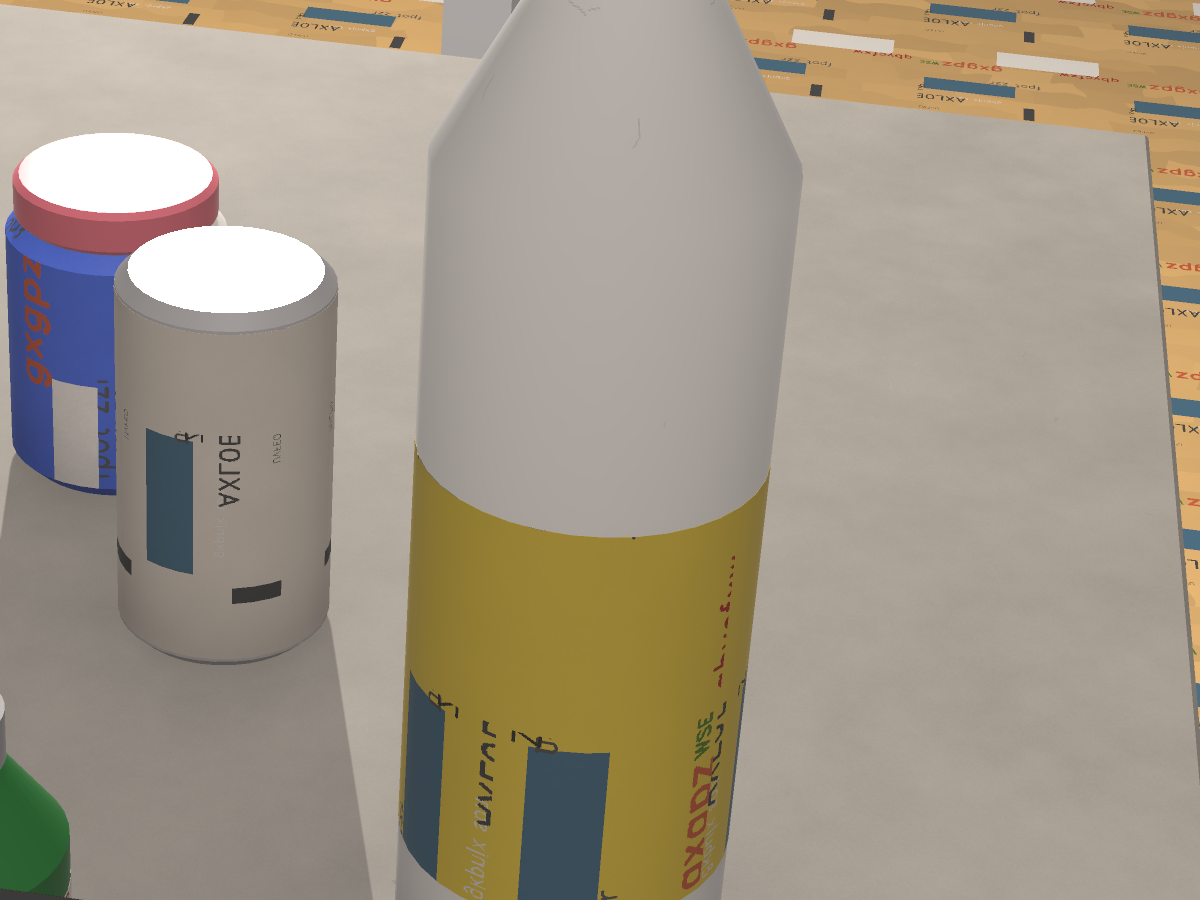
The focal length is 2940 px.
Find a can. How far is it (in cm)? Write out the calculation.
Pixel: (224, 442)
Opposite edges: (226, 226), (226, 664)
Apparent size = 664 - 226 = 438 px
Actual size: about 13.4 cm
Depth = focal length * actual size / apparent size = 2940 * 13.4 / 438 = 89.9 cm
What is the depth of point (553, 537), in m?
0.690
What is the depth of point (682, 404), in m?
0.675
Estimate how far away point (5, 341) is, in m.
1.077
